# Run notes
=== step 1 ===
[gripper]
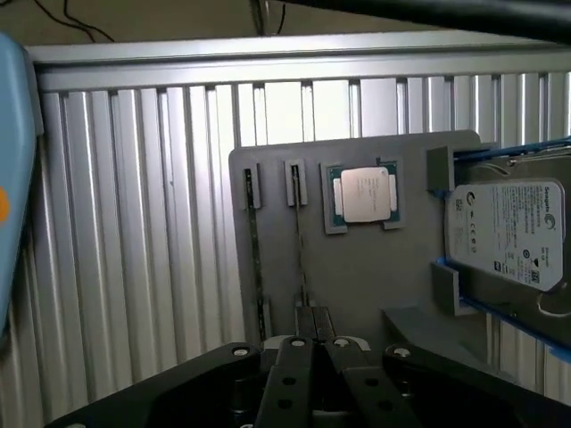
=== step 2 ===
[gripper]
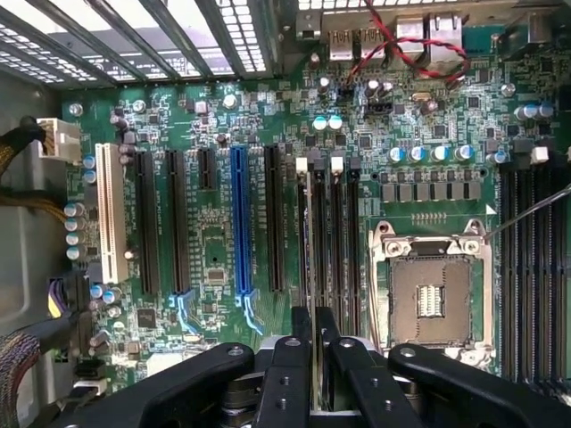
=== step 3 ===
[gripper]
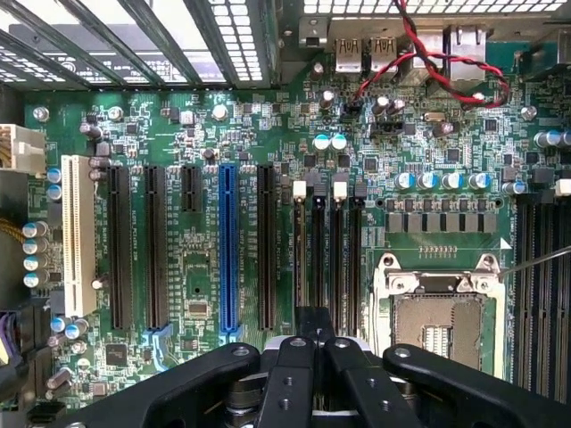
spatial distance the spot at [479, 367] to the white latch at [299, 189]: 0.144 metres
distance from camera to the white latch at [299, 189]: 0.179 metres
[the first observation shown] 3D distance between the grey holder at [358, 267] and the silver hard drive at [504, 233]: 0.113 metres
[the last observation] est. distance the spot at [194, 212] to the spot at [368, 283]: 0.104 metres
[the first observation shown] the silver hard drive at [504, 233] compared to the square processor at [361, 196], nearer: the silver hard drive
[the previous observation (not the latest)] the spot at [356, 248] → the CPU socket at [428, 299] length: 0.056 metres
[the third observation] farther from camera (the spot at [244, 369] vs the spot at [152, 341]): the spot at [152, 341]
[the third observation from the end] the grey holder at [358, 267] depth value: 0.293 metres
